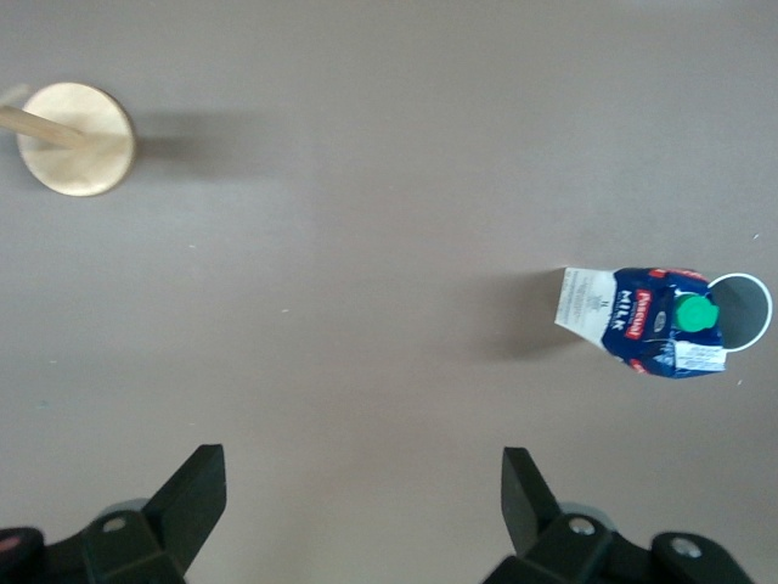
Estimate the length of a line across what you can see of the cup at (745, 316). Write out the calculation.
Physical span ≈ 7.5 cm
Endpoints: (735, 274), (753, 344)
Span in pixels = √((753 - 735)² + (344 - 274)²) = 72 px
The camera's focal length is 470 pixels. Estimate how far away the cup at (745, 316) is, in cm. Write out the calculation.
Distance = focal length × physical span / span in pixels = 470 × 7.5 / 72 = 49.0 cm
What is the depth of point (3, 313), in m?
0.563
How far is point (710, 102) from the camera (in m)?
0.552
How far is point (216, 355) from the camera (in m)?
0.576
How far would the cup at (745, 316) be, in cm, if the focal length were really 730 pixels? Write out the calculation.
Distance = focal length × physical span / span in pixels = 730 × 7.5 / 72 = 76.0 cm
